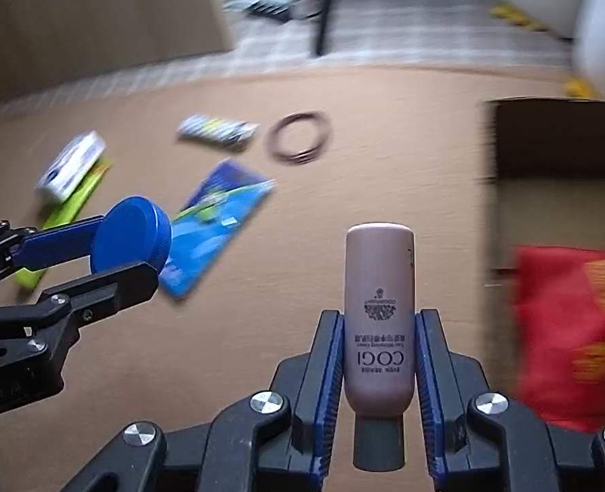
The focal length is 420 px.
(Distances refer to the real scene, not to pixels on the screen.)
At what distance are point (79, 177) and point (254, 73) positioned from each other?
211 mm

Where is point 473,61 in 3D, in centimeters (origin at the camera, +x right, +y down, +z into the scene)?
(15.2, -17.0, 33.7)

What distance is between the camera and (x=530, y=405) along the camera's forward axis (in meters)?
0.16

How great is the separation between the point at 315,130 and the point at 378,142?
56mm

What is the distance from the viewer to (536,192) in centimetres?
25.1

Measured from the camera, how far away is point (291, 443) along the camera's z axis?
0.08 meters

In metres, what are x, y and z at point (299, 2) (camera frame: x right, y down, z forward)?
(-0.015, -0.300, 0.462)

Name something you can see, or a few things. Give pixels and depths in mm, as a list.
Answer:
- red snack packet (593, 327): 162 mm
- open cardboard box (593, 144): 224 mm
- pale pink COGI tube (379, 314): 106 mm

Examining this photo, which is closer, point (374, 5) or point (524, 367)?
point (524, 367)

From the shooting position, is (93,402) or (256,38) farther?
(256,38)

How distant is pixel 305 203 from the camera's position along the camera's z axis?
1.015 ft

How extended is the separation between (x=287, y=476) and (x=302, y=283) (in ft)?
0.70

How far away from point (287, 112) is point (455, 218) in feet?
0.59

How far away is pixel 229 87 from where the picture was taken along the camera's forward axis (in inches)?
15.96

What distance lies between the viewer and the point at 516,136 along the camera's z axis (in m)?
0.24

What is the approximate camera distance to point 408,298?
10.9 centimetres

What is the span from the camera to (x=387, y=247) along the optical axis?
110 mm

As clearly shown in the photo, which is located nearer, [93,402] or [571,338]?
[571,338]
